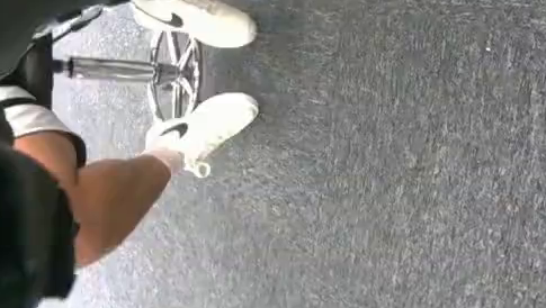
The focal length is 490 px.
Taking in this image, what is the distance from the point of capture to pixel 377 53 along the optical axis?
819mm

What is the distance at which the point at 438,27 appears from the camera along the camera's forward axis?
71.3 cm

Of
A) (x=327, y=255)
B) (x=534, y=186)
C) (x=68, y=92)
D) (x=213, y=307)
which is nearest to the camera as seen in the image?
(x=534, y=186)

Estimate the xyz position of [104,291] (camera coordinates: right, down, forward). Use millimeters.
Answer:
(-653, 544, 2049)

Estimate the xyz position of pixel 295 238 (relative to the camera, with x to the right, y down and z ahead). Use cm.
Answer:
(4.9, 17.5, 100.9)

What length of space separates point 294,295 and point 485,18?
658 mm

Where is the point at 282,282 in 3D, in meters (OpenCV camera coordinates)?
(0.023, 0.275, 1.047)

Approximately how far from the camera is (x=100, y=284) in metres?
2.088

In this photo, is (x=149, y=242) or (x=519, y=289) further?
(x=149, y=242)

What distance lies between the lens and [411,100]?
75.6 cm

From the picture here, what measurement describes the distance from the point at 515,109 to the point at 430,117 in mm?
142

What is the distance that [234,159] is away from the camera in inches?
47.77

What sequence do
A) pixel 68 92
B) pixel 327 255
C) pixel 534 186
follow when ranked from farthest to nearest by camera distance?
1. pixel 68 92
2. pixel 327 255
3. pixel 534 186

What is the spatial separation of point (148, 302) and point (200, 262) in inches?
16.34

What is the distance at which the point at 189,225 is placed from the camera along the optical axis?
141.8 centimetres

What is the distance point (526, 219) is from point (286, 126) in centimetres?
55.5

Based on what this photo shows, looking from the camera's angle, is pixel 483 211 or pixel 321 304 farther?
pixel 321 304

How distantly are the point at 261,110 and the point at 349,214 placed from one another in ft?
1.176

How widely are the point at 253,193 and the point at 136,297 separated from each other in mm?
844

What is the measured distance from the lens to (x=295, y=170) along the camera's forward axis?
1.011m

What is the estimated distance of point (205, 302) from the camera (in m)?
1.329

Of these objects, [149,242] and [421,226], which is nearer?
[421,226]

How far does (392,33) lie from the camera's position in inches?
31.22
